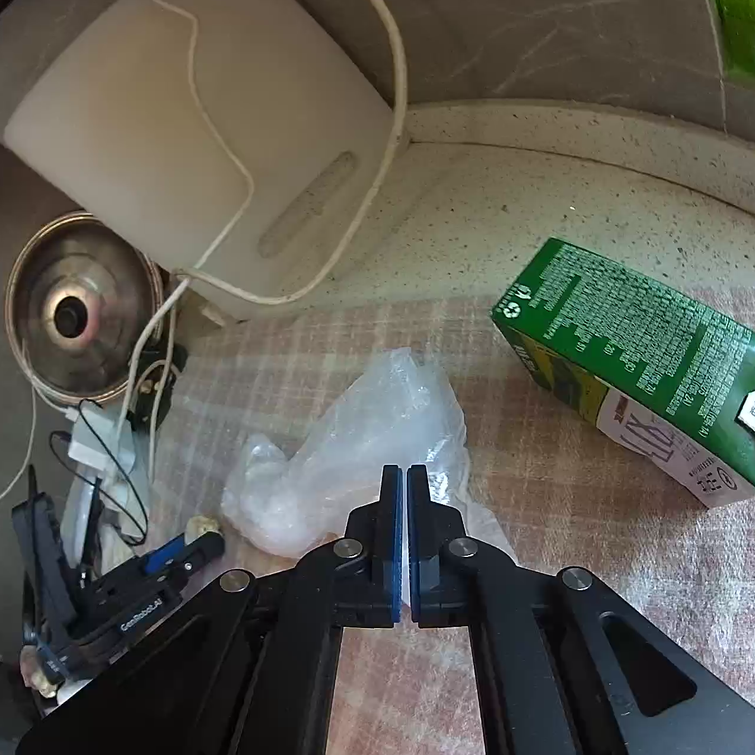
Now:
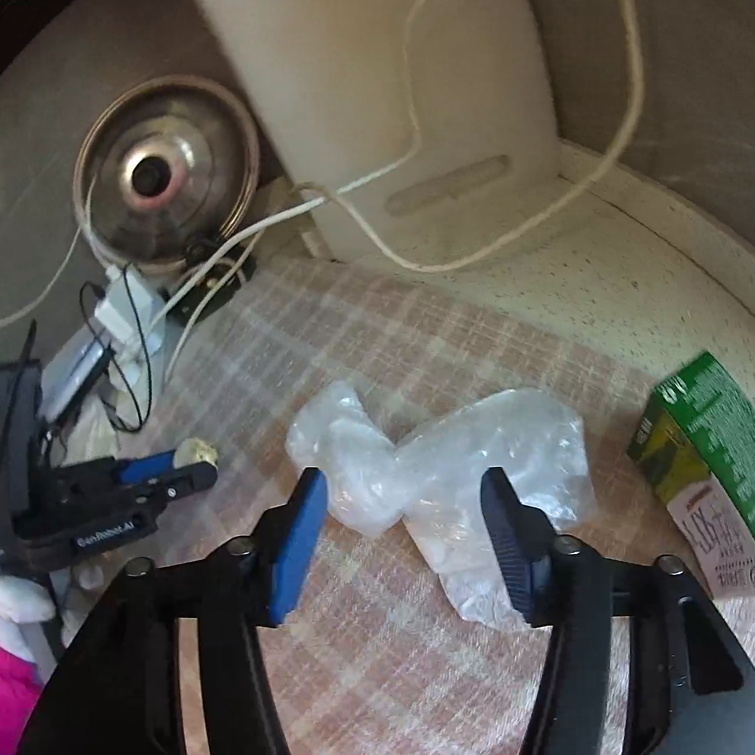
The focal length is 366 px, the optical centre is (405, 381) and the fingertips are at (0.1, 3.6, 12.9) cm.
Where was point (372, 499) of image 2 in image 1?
[279, 524]
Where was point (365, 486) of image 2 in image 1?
[270, 515]
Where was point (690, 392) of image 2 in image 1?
[536, 295]
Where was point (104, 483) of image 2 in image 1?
[133, 579]
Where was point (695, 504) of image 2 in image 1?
[625, 412]
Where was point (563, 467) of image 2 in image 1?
[443, 431]
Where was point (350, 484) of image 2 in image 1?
[259, 519]
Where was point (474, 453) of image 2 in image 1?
[356, 446]
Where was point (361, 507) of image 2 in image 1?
[274, 535]
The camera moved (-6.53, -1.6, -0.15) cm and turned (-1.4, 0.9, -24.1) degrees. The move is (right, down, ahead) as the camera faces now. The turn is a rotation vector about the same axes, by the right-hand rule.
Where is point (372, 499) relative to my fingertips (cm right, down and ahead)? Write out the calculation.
In image 1: (279, 524)
Lens distortion: too large to triangulate
Depth by eye ~ 16.3 cm
Right of the camera ~ -1.5 cm
Down from the camera ~ 5.5 cm
Offset = (right, down, depth) - fingertips = (-1.5, 5.5, 16.3) - (0.1, 3.6, 12.9) = (-1.6, 1.9, 3.4) cm
Would the fingertips close on that exact spot? no
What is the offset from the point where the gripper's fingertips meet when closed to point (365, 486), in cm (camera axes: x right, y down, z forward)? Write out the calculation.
In image 1: (270, 515)
Lens distortion: too large to triangulate
Depth by eye ~ 16.3 cm
Right of the camera = (x - centre x) * depth / focal length = (365 - 405) * 16.3 / 366 = -1.8 cm
Down from the camera = (y - centre y) * depth / focal length = (486 - 381) * 16.3 / 366 = 4.7 cm
Offset = (right, down, depth) - fingertips = (-1.8, 4.7, 16.3) - (0.1, 3.6, 12.9) = (-1.9, 1.1, 3.4) cm
Would the fingertips close on that exact spot? no
